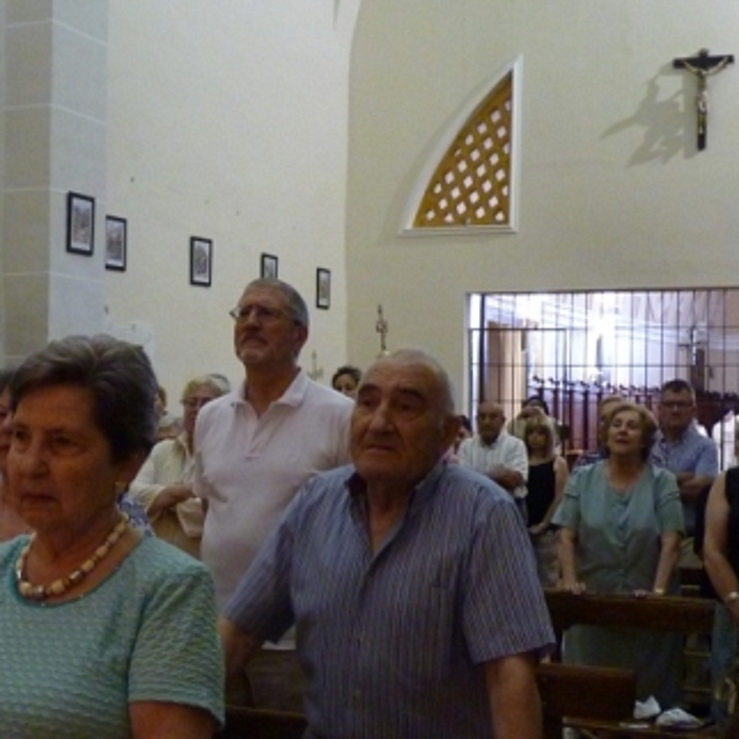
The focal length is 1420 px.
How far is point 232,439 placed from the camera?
10.4 ft

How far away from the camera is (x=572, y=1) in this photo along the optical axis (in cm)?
1096

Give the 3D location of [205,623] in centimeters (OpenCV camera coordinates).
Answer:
(-19, 29, 159)

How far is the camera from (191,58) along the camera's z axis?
9.38 meters

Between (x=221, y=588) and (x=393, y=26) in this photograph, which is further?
(x=393, y=26)

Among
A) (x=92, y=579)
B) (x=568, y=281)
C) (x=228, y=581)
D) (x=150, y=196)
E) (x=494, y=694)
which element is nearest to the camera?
(x=92, y=579)

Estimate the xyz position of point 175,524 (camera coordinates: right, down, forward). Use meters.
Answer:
(-0.64, 0.51, 4.61)

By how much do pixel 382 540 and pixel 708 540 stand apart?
239cm

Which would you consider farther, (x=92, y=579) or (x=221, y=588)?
(x=221, y=588)

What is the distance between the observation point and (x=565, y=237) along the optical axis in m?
10.9

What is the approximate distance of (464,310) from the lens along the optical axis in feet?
36.4

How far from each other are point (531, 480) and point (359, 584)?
5286mm

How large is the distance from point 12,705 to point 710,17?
1001 cm

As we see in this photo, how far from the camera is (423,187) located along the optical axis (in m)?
11.3

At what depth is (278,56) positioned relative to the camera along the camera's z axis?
10537mm

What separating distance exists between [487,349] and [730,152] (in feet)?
8.11

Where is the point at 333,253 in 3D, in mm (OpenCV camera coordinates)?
(-288, -928, 11363)

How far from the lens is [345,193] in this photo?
11.5 metres

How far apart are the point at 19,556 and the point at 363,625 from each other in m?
0.60

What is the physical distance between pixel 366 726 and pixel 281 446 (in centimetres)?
109

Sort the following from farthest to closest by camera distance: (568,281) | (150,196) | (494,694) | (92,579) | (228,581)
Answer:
(568,281) > (150,196) > (228,581) > (494,694) > (92,579)

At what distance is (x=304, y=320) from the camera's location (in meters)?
3.19

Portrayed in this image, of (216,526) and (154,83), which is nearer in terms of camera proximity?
(216,526)
